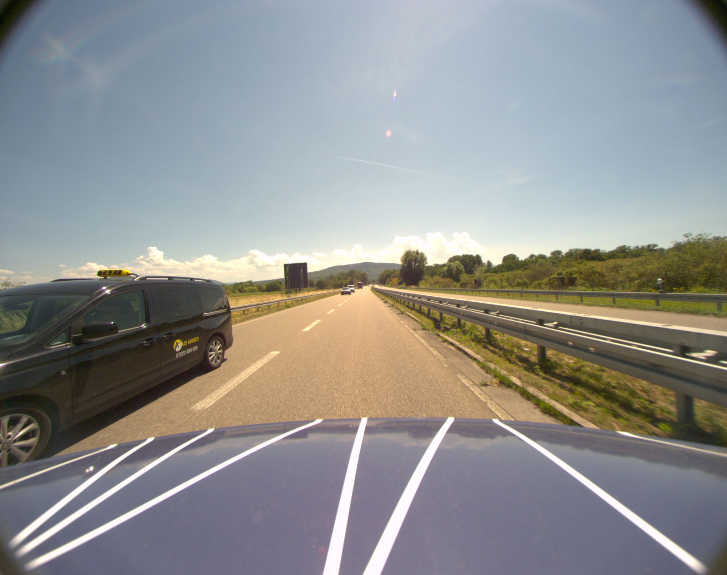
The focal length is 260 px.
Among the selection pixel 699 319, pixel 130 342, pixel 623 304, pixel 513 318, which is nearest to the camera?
pixel 130 342

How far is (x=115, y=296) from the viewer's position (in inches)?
133

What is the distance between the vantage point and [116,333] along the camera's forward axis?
11.9 feet

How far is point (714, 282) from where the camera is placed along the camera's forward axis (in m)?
20.4

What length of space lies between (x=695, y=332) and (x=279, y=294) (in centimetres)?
2771

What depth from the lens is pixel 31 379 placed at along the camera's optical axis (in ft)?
7.55

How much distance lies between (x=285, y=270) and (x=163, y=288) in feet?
107

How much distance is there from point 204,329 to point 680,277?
108 feet

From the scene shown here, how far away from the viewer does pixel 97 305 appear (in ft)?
10.7

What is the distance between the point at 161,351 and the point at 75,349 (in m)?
1.09

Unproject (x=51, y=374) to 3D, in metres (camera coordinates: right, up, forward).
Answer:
(-3.06, -0.83, 2.50)

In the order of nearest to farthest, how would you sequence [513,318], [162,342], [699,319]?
1. [162,342]
2. [513,318]
3. [699,319]

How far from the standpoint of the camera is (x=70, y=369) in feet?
8.59

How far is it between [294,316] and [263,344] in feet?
25.1

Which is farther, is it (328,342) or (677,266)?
(677,266)

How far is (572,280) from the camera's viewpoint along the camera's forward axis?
1056 inches

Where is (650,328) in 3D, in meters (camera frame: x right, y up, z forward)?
(9.03, -1.20, 8.08)

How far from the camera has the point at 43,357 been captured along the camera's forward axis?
2.54m

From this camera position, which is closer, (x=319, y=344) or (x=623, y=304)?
(x=319, y=344)

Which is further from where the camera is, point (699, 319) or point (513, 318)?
point (699, 319)

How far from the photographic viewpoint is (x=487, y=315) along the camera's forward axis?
6.44 m

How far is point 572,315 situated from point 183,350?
14167mm

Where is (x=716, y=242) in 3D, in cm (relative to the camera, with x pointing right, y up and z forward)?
(3017, 413, 2190)
